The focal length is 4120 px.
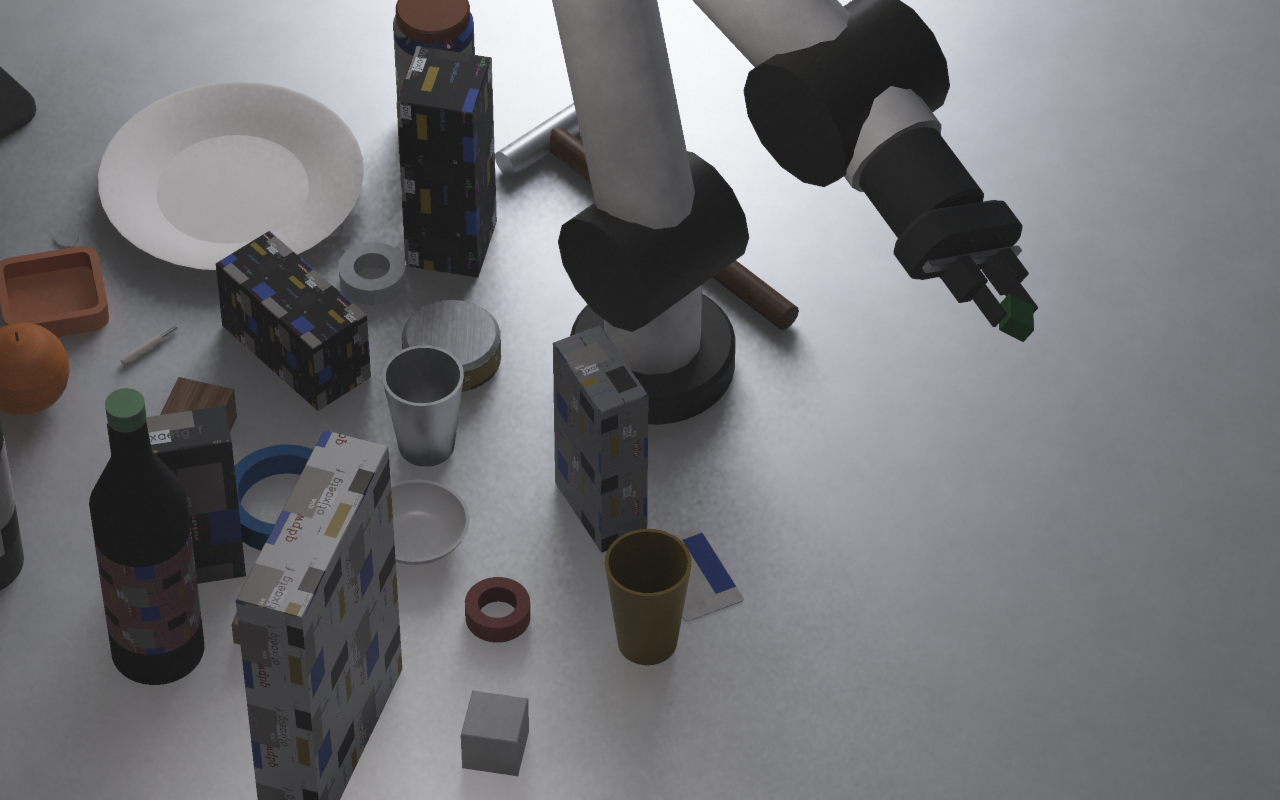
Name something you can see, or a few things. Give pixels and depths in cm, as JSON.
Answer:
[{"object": "block", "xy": [495, 733], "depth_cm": 324.1}]

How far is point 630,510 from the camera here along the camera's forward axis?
11.150 feet

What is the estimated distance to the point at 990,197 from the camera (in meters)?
3.697

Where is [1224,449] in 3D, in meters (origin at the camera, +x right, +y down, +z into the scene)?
(0.496, 0.042, 3.500)

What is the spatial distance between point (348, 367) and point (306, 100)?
33.8 cm

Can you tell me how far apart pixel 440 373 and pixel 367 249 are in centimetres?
20.5

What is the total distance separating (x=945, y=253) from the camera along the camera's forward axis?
3094 mm

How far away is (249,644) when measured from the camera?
3.069 meters

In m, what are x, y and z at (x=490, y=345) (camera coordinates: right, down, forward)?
(-0.128, -0.047, 3.528)

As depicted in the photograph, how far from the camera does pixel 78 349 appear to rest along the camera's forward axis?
140.56 inches

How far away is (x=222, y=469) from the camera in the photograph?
3298 millimetres

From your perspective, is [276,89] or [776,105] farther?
[276,89]

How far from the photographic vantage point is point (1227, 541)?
11.262ft

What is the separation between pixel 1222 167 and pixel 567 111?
59.4cm

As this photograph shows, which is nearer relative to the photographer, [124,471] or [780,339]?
[124,471]

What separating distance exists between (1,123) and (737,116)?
2.195 ft

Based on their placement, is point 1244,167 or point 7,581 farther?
point 1244,167

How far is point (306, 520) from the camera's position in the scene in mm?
3083
